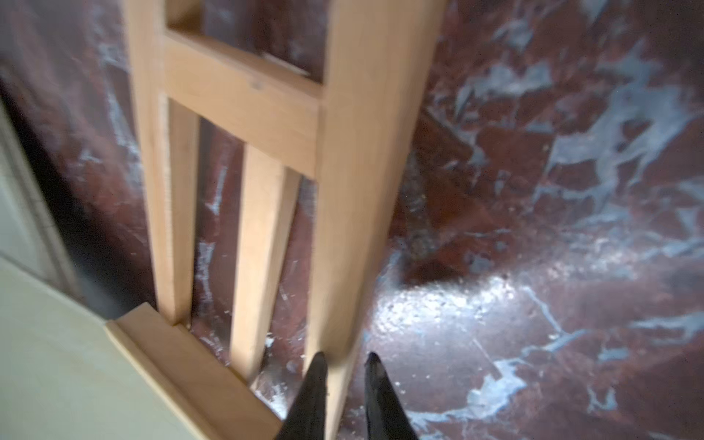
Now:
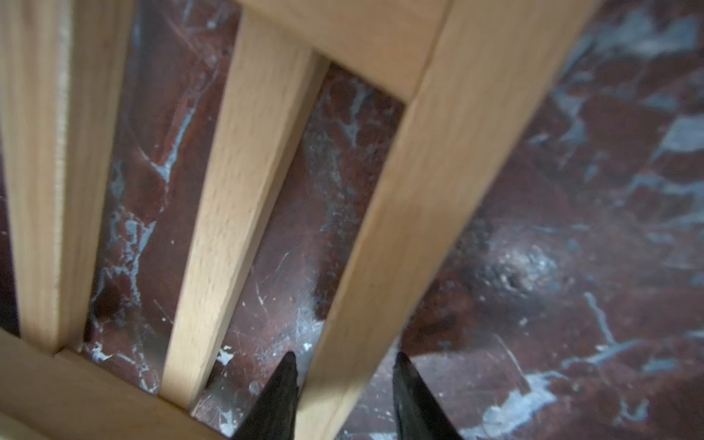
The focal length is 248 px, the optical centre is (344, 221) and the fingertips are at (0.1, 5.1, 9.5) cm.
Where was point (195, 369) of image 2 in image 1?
[249, 350]
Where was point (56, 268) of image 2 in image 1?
[170, 270]
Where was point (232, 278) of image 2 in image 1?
[263, 284]
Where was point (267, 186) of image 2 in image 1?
[275, 225]
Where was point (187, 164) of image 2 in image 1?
[227, 203]
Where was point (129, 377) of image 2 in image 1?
[211, 351]
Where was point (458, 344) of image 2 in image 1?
[431, 332]
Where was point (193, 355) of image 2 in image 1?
[247, 341]
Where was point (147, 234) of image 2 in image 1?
[210, 251]
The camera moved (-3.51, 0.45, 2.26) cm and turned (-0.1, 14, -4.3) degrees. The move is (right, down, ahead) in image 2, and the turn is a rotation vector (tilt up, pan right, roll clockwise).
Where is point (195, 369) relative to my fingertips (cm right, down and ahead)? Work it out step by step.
Match in image 1: (249, 350)
Lens distortion: small
Without the rotation = (249, 350) rotated by (0.1, -14, 4.3) degrees = (159, 357)
Parallax in x = 159 − 195 = -36 px
Pixels from centre = 159 − 344 = -185 px
Depth = (focal length × move right − pixels from centre × move ahead) ÷ parallax = (248 × (-3.51) − (-185) × 2.26) ÷ (-36) = (-870.48 − (-418.1)) ÷ (-36) = -452.38 ÷ (-36) = 12.6 cm
Right of the camera ≈ -7.6 cm
Down from the camera ≈ 7.0 cm
From the fingertips = (right, down, depth) − fingertips = (-7.6, 7.0, 12.6) − (0.1, 5.1, 9.5) = (-7.7, 1.9, 3.1) cm
Between the fingers? no
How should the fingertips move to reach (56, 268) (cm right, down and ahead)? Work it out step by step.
Match in image 1: (170, 270)
Lens distortion: small
Without the rotation = (170, 270) rotated by (0.1, -14, 4.3) degrees = (54, 263)
Parallax in y = 263 − 268 = -5 px, too small to triangulate
Depth by eye ≈ 11.2 cm
Right of the camera ≈ -13.1 cm
Down from the camera ≈ 2.0 cm
From the fingertips = (right, down, depth) − fingertips = (-13.1, 2.0, 11.2) − (0.1, 5.1, 9.5) = (-13.2, -3.1, 1.7) cm
Between the fingers? no
